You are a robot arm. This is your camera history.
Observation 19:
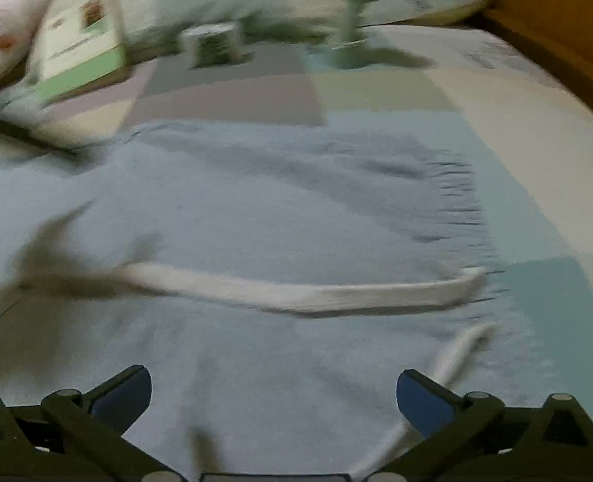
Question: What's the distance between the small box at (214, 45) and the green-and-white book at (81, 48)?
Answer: 0.265 m.

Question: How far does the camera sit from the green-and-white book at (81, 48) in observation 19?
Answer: 0.535 m.

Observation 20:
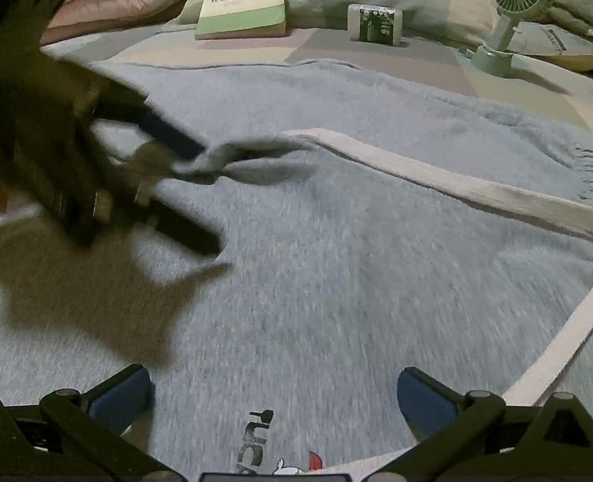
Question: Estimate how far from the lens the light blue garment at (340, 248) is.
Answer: 0.188 m.

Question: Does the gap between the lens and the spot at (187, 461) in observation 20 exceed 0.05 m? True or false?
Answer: True.

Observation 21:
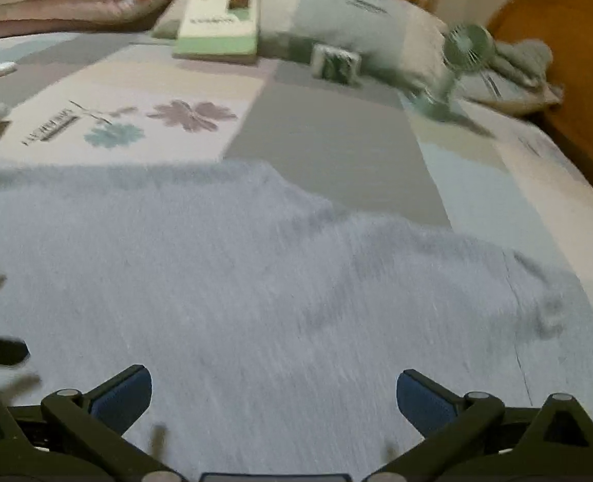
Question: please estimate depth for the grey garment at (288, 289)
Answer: 0.244 m.

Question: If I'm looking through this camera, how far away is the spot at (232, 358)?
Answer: 0.197 m.

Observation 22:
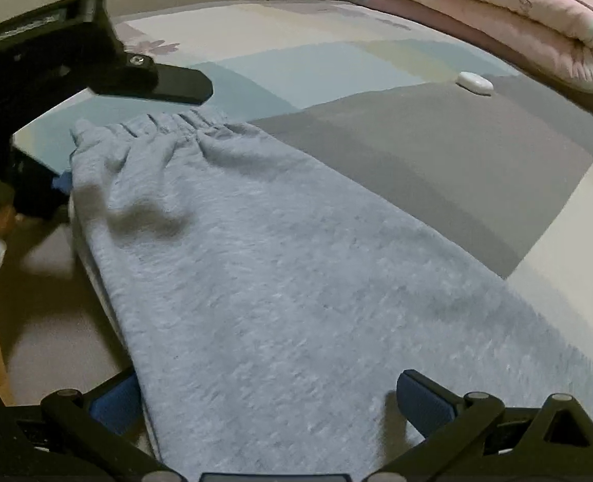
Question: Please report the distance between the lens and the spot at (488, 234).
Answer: 0.240 m.

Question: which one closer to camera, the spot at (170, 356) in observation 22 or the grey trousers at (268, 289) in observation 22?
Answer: The spot at (170, 356) in observation 22.

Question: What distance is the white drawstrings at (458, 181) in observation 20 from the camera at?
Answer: 0.210 m.

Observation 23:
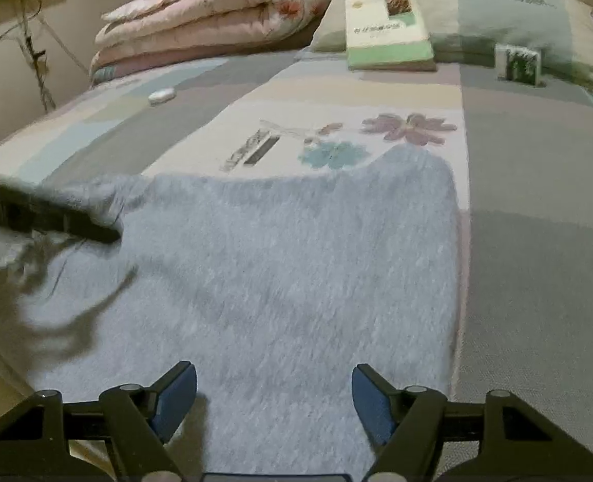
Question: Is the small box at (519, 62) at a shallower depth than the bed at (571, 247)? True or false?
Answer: False.

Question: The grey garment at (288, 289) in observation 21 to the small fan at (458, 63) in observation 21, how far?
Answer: 0.574 m.

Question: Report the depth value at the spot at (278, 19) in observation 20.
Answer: 0.592 m.

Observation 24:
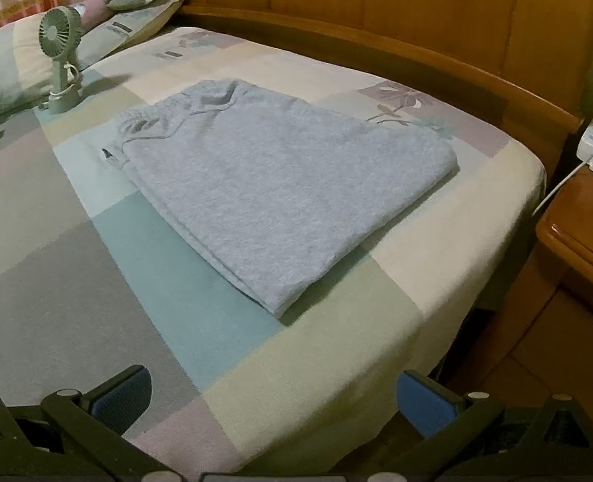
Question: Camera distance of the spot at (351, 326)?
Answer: 0.258 m.

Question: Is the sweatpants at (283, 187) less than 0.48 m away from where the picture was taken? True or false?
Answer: True.

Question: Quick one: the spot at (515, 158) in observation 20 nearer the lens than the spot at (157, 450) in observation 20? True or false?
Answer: False.

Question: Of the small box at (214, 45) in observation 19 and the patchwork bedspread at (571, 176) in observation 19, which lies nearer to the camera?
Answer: The patchwork bedspread.

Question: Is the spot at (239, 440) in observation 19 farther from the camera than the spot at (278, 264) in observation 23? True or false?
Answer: False.

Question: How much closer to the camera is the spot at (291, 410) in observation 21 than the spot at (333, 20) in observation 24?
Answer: 0.413 m.

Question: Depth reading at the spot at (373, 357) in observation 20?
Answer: 0.145 m.

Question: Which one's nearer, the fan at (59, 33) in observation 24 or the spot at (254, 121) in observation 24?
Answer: The spot at (254, 121) in observation 24.

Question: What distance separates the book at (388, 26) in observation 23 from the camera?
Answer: 0.665 m.

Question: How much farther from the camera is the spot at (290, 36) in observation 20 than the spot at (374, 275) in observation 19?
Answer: 0.377 m.

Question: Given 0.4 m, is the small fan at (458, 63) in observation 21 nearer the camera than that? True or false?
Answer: False.

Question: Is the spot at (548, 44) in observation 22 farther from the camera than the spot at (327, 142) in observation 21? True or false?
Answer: True.

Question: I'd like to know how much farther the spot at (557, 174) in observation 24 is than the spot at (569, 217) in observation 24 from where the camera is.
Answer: 0.102 m.

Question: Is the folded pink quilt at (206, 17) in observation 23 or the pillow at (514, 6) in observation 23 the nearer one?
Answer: The pillow.

